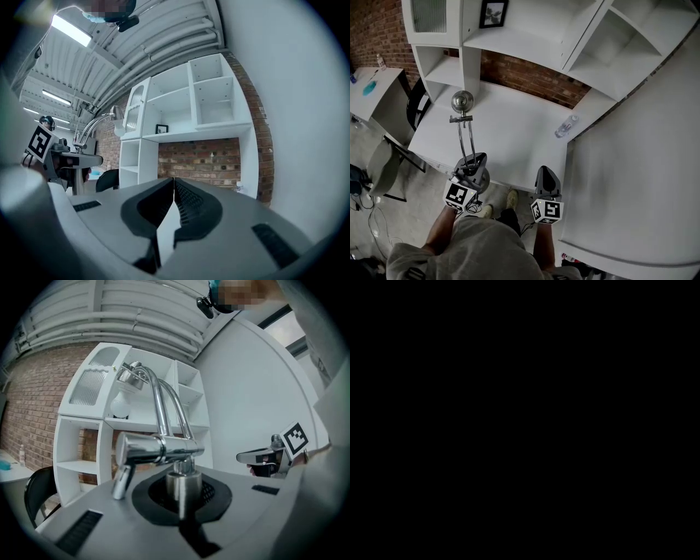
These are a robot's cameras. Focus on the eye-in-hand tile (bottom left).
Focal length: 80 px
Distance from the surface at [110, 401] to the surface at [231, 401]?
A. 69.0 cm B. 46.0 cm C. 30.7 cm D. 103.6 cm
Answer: D.
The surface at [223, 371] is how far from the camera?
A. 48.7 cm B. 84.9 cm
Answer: B.
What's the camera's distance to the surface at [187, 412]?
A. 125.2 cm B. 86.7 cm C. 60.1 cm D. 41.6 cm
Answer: B.
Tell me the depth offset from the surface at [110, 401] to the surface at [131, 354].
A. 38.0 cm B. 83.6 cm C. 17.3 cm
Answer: C.
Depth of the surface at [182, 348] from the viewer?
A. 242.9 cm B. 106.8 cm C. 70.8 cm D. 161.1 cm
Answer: B.
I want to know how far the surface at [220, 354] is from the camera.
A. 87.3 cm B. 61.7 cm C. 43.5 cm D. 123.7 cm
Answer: A.
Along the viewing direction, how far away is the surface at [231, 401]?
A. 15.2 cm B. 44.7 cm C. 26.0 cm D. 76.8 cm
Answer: D.
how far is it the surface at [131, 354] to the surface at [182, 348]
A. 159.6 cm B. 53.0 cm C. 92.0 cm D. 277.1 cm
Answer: C.
